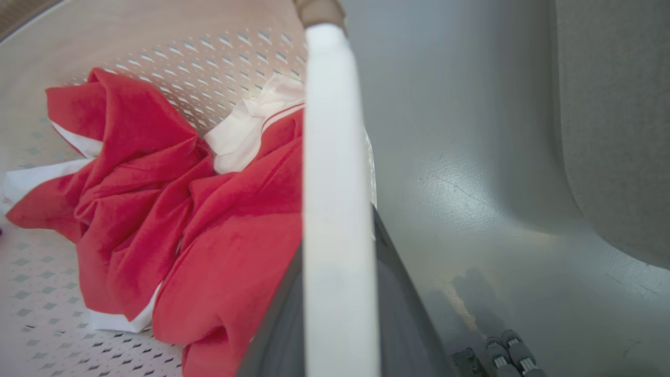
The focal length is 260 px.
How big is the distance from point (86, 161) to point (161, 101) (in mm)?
74

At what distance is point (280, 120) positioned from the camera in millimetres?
168

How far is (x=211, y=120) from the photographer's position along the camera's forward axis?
0.222m

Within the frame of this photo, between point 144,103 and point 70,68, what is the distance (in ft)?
0.158

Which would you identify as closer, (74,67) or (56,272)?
(74,67)

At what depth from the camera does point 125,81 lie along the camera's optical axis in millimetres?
173

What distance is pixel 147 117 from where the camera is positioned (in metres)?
0.183

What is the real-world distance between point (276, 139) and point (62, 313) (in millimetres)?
237

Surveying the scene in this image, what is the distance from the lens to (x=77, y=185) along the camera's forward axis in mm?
180

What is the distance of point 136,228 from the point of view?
0.194 metres

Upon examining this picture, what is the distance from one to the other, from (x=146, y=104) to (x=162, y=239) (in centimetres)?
10.1

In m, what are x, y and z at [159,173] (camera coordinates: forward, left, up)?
(0.195, 0.136, 0.010)

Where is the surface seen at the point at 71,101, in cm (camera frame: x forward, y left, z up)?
(17.4, 18.8, 6.0)

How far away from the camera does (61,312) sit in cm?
20.1

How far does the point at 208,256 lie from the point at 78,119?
139 mm

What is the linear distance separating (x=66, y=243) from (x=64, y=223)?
39 millimetres

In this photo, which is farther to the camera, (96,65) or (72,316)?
(72,316)

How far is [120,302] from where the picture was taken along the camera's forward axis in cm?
18.6

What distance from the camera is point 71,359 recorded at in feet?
0.559

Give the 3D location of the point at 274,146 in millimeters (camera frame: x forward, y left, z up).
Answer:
(172, 41, 27)
